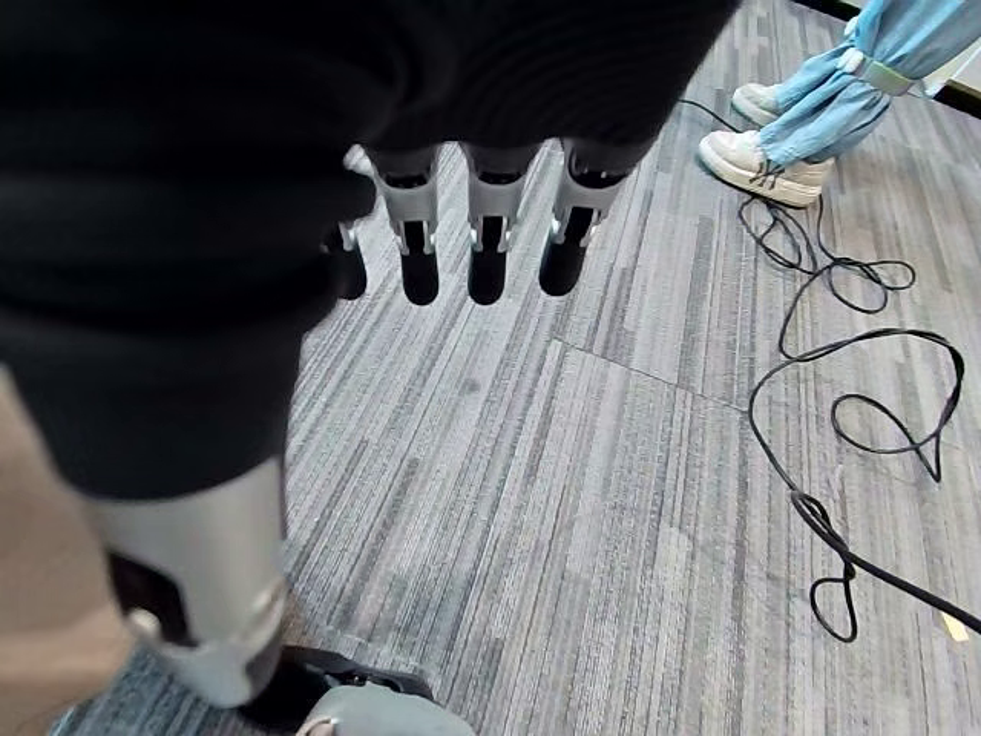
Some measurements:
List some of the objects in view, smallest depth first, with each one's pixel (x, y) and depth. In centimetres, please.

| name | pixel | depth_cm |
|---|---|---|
| white sneaker | [756, 101] | 5.2 |
| white sneaker | [738, 160] | 5.6 |
| black cable | [774, 230] | 5.7 |

